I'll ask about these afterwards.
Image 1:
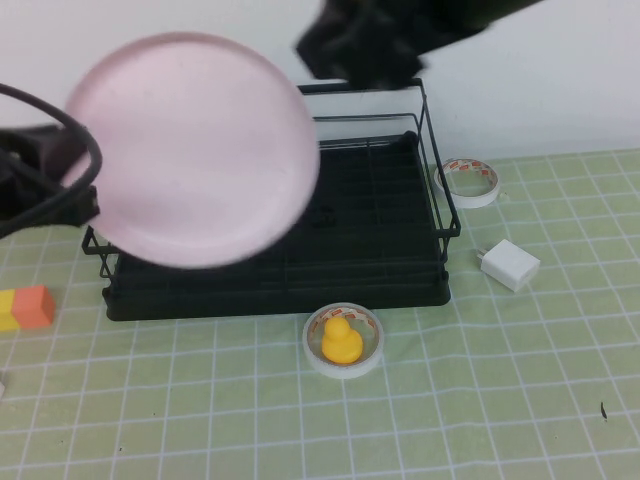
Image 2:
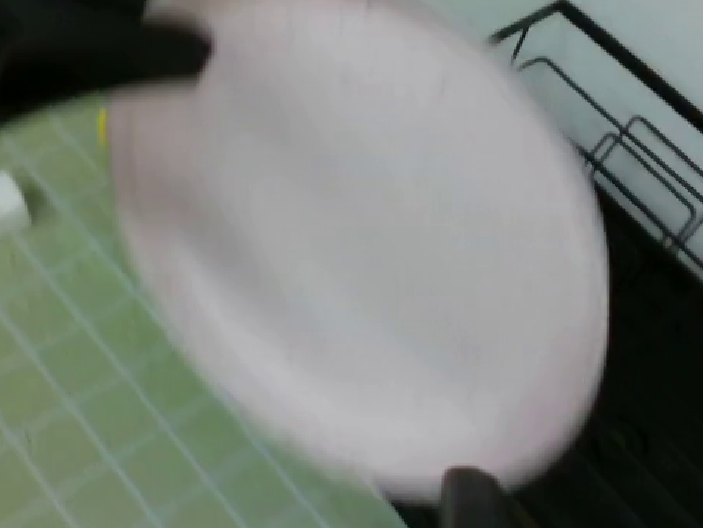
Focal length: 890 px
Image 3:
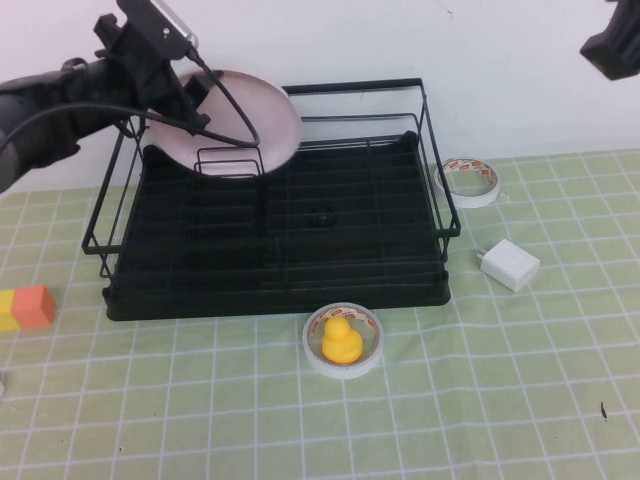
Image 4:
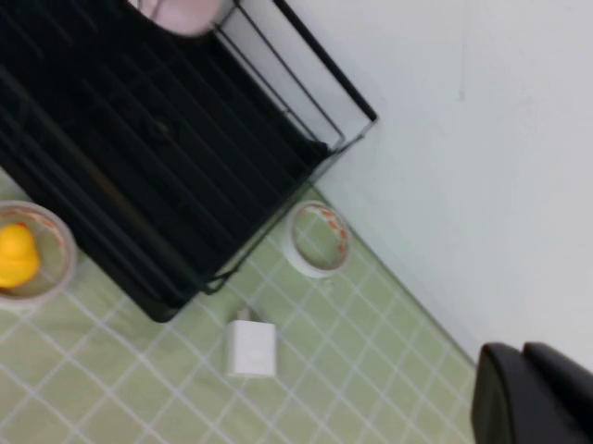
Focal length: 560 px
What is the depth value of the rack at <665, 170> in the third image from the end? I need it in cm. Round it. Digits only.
64

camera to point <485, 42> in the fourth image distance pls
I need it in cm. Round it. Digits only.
48

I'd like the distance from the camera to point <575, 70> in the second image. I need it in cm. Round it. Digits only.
67

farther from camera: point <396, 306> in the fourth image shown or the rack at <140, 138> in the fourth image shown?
point <396, 306> in the fourth image shown

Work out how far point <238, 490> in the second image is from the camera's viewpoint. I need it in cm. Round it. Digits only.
54

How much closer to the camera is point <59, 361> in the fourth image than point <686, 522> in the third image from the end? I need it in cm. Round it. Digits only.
8

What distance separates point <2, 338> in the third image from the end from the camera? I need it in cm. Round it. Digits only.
57

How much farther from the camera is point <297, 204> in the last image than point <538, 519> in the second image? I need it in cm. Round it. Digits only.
11

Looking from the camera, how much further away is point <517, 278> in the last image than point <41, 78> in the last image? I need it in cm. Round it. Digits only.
11

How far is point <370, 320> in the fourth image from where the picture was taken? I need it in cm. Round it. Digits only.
66

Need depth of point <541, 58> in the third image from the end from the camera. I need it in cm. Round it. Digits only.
69

